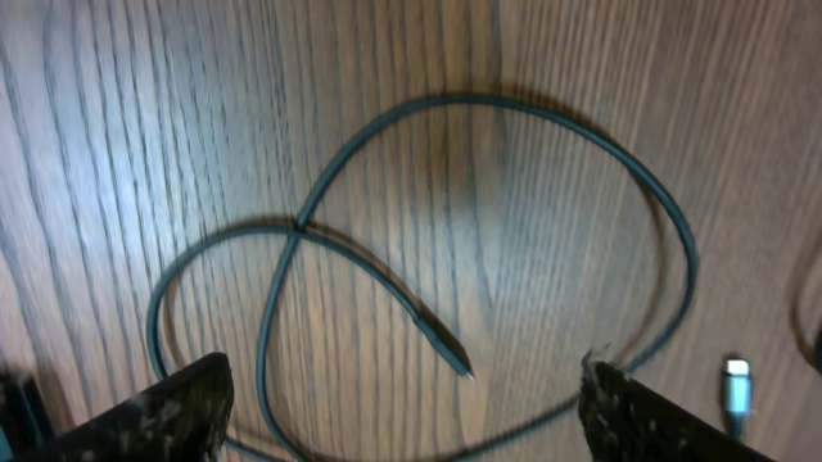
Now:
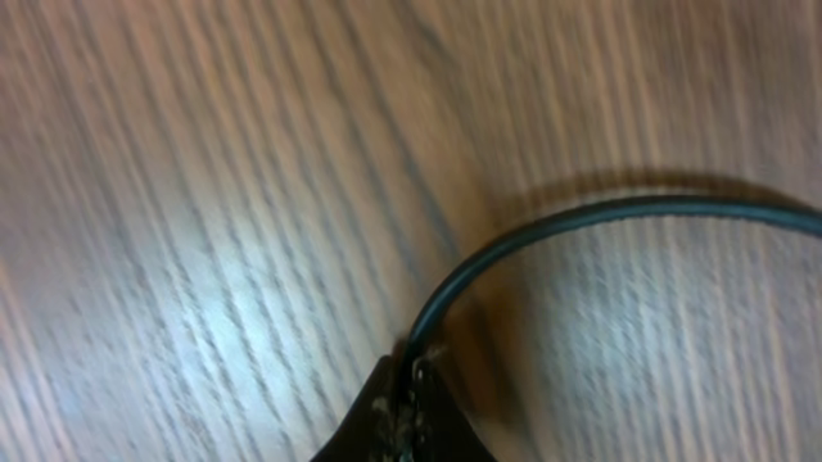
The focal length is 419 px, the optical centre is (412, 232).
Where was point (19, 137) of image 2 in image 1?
out of view
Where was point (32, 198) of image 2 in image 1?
out of view
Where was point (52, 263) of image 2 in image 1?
out of view
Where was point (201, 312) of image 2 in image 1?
out of view
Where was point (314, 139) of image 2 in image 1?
out of view
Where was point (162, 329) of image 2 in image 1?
out of view
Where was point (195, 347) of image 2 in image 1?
out of view
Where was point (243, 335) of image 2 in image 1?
out of view
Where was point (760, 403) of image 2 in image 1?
[629, 104]
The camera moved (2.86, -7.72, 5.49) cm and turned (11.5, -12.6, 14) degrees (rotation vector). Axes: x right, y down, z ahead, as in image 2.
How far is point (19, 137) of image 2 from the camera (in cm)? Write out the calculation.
In image 1: out of view, so can't triangulate
Depth by eye ≈ 9.8 cm
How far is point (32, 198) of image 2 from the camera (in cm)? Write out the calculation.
In image 1: out of view, so can't triangulate
Depth by eye ≈ 10.0 cm
